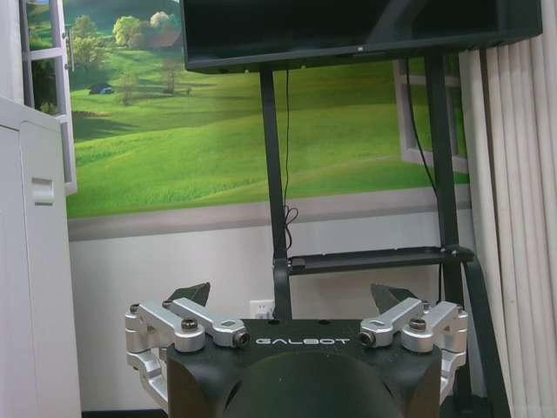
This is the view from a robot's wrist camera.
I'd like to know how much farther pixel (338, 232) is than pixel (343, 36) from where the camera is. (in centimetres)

25.4 cm

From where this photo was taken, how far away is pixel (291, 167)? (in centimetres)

118.6 cm

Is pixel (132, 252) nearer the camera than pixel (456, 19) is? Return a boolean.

False

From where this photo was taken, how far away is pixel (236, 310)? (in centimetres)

120.4 cm

